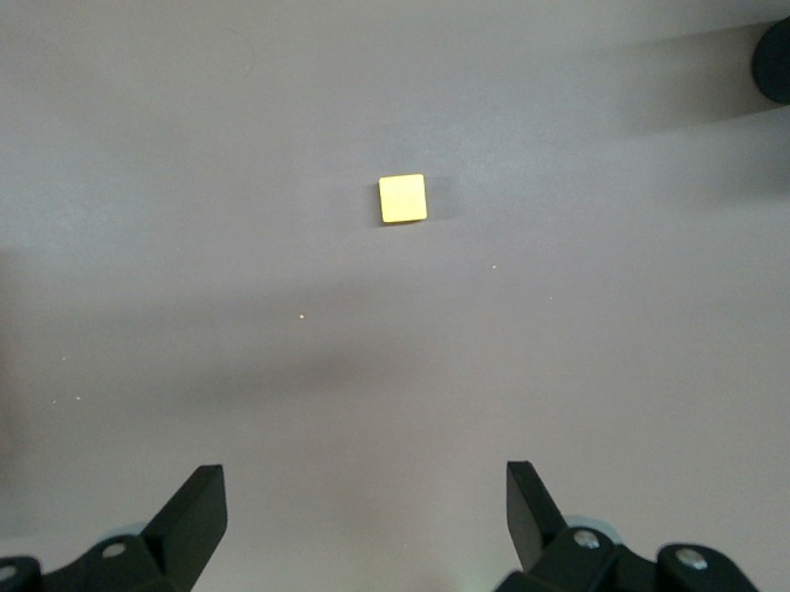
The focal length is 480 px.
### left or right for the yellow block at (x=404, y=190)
That's right.

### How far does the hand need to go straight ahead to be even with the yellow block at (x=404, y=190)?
About 376 mm along the axis.

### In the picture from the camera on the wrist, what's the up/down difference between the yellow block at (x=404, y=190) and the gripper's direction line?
Target offset 135 mm up.

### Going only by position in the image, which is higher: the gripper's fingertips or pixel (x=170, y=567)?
In the image, the gripper's fingertips appear higher than pixel (x=170, y=567).

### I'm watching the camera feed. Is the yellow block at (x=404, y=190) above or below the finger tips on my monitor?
In the image, the yellow block at (x=404, y=190) is above the finger tips.

